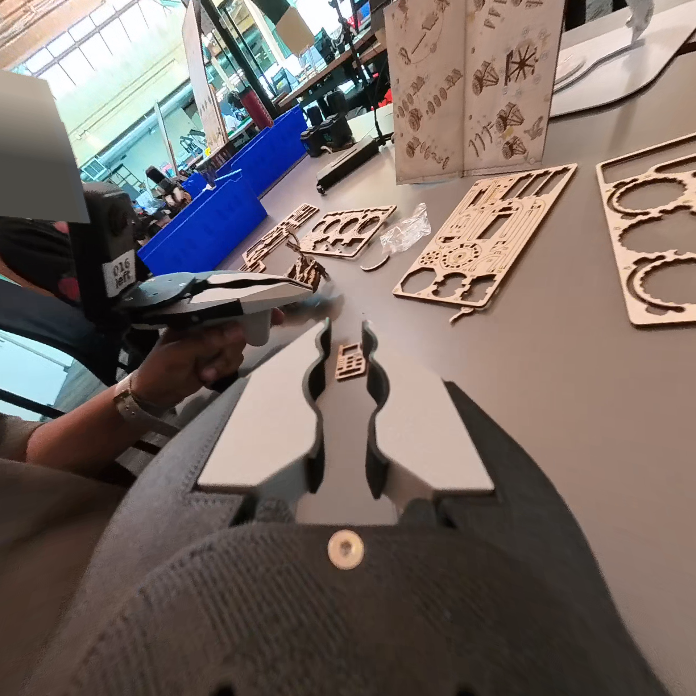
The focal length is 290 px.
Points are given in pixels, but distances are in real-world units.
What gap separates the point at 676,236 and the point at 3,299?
5.546 feet

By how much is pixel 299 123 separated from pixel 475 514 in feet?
3.58

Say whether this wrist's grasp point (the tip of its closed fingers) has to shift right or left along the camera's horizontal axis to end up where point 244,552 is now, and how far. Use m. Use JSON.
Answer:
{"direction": "left", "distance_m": 0.018}

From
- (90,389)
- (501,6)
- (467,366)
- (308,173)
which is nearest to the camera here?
(467,366)

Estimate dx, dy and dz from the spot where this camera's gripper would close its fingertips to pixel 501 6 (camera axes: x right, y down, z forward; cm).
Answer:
(12.9, -27.3, 9.3)

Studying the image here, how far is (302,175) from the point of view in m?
0.75

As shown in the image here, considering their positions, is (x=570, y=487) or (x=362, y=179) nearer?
(x=570, y=487)

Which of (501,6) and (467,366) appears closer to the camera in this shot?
(467,366)

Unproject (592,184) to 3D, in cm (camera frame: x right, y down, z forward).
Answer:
(19.2, -12.8, 22.9)

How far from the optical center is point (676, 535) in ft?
0.35

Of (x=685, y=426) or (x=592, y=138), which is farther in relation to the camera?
(x=592, y=138)

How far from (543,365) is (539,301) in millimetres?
50

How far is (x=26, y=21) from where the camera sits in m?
3.69

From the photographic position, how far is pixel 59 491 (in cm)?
27.5

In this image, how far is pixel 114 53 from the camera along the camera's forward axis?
4280 mm

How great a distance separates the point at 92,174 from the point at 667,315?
6929 mm

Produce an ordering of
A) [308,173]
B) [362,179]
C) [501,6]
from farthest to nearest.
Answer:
1. [308,173]
2. [362,179]
3. [501,6]

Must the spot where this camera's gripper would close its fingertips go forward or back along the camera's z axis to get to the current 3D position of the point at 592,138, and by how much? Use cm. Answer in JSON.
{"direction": "forward", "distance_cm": 10.7}

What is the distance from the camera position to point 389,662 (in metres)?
0.04

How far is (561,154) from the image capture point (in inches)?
10.61

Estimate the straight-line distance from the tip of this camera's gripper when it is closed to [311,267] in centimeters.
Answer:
18.0

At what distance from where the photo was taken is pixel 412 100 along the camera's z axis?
0.33 metres

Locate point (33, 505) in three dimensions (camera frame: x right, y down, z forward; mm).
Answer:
(-272, 136, 253)

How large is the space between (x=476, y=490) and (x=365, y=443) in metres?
0.14

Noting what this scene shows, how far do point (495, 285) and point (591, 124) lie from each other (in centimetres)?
21.0

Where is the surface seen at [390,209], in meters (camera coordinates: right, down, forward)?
(0.054, -0.173, 0.366)

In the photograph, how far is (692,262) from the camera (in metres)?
0.16
